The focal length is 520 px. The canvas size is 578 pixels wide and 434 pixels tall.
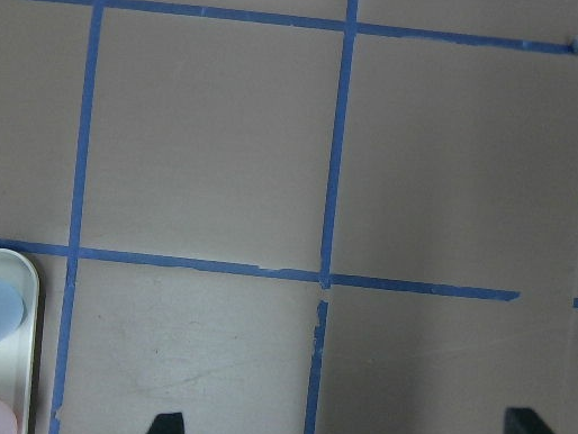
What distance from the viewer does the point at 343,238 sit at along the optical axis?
490mm

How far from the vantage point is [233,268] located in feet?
1.614

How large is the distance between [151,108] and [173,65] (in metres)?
0.045

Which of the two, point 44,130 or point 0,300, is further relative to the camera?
point 44,130

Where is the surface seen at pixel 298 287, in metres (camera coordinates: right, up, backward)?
(0.009, -0.066, -0.490)

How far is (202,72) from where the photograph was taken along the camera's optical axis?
498mm

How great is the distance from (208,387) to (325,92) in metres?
0.299

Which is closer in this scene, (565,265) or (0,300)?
(0,300)

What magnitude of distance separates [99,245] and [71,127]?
114 mm

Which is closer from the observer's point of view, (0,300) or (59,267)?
(0,300)

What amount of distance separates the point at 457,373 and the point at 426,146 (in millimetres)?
216

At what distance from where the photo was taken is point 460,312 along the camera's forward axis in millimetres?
486

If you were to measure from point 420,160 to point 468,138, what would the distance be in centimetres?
5.0

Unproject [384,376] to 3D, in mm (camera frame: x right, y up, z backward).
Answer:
(90, -150, -486)

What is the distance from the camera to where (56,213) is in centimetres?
49.8

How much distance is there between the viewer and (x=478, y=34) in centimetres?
49.3

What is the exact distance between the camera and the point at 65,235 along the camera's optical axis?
1.630 ft

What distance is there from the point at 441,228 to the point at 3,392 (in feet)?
1.445

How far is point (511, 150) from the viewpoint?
1.606 ft

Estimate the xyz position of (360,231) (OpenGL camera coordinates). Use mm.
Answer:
(67, -13, -490)

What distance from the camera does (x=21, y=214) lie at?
498 millimetres
